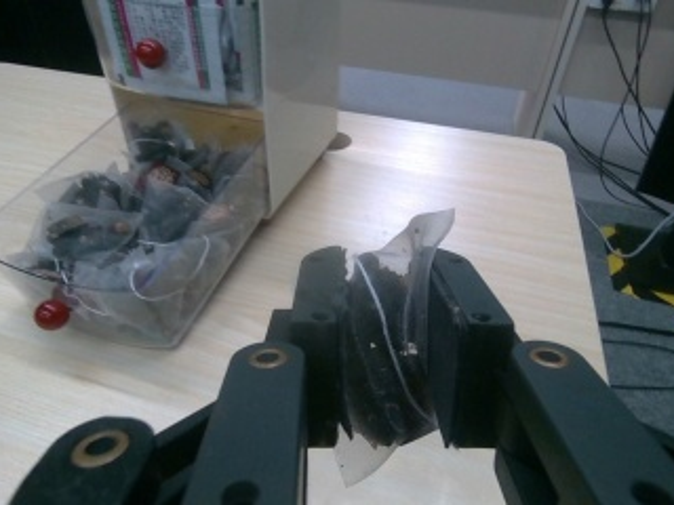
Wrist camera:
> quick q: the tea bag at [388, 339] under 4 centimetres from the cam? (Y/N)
N
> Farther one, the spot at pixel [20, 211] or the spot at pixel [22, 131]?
the spot at pixel [22, 131]
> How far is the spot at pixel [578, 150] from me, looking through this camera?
177.2 centimetres
